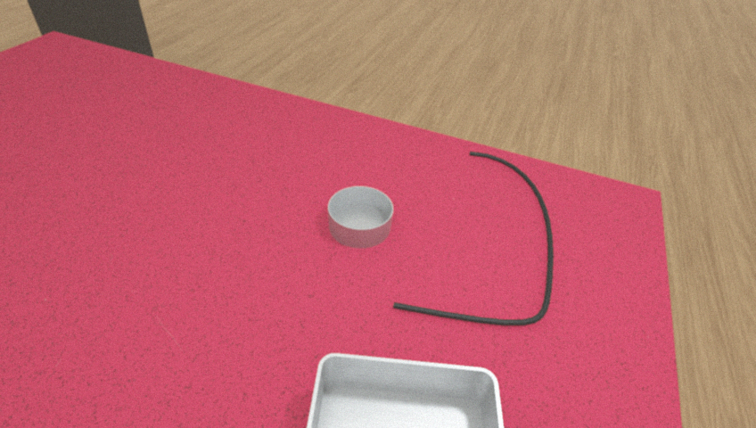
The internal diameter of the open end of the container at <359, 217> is 64 millimeters.
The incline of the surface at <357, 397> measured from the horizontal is 0°.
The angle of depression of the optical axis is 42°.
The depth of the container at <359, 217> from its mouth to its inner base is 22 millimeters.
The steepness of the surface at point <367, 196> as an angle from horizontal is 89°.
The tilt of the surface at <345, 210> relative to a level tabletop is 1°.
